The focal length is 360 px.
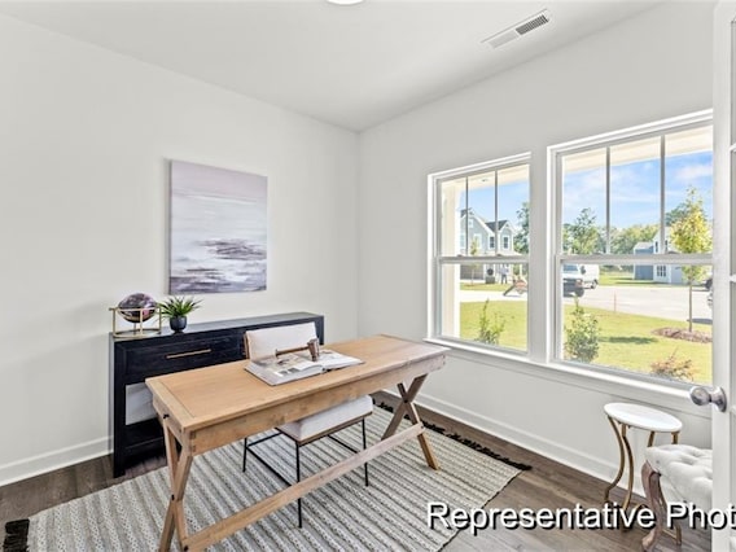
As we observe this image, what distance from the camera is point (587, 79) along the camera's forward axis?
2.32 m

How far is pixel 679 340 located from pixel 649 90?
4.77ft

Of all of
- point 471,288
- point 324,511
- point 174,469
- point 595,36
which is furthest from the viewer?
point 471,288

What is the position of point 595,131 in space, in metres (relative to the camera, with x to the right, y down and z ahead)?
(1.44, -0.92, 2.29)

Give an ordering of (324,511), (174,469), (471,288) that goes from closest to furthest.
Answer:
(174,469) → (324,511) → (471,288)

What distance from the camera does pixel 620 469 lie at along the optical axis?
1.97 m

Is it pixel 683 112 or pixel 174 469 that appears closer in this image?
pixel 174 469

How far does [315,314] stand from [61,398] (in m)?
2.04

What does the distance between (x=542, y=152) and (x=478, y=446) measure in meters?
2.16

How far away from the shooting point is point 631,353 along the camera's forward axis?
229 cm

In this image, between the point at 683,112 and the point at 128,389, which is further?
the point at 128,389

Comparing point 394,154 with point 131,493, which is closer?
point 131,493

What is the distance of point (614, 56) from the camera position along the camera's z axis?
7.20ft

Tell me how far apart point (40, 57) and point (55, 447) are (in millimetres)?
2488

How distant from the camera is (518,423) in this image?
2661 mm

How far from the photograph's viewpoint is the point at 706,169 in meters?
2.00

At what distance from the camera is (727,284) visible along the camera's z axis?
106cm

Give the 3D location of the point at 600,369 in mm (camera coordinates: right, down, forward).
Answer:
(1526, 617, 2372)

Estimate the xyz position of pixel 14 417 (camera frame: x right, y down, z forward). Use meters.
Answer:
(-2.17, 0.87, 2.13)

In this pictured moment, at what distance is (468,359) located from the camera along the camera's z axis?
3.02 metres

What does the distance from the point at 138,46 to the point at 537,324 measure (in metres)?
3.40

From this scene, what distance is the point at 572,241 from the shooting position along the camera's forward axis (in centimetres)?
253

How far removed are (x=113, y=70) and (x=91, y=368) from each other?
2.07 meters
